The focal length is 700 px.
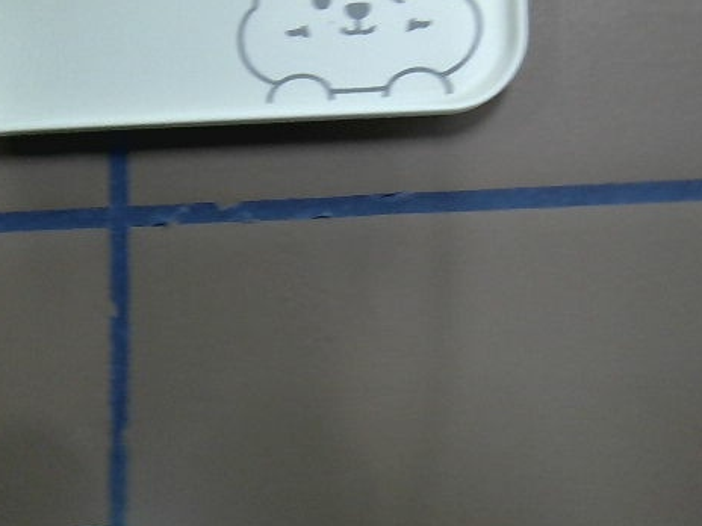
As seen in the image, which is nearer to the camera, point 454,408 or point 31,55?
point 454,408

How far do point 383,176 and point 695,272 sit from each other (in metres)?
0.147

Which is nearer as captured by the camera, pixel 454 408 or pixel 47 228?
pixel 454 408

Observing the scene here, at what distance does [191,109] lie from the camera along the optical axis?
0.334 meters

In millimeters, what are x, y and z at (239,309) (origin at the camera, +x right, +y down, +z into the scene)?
(-52, 22, 328)

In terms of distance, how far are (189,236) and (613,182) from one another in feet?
0.647

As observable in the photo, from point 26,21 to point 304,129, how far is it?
0.483ft

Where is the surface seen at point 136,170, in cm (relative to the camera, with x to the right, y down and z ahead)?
(-10.2, -4.4, 33.7)

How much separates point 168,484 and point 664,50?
0.304m

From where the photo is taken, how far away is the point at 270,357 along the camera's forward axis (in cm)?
32.5

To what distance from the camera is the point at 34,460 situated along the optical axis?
0.329m

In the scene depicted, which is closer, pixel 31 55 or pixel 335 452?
pixel 335 452

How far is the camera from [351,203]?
12.92 inches

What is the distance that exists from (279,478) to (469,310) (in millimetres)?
118

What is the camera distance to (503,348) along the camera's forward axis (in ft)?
1.043

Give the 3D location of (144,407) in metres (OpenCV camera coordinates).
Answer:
(-0.098, 0.068, 0.327)

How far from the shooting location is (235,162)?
1.095 feet

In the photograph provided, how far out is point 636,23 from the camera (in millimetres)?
326

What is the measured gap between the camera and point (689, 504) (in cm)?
30.7

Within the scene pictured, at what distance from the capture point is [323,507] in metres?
0.318

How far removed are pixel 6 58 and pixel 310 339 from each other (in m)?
0.202
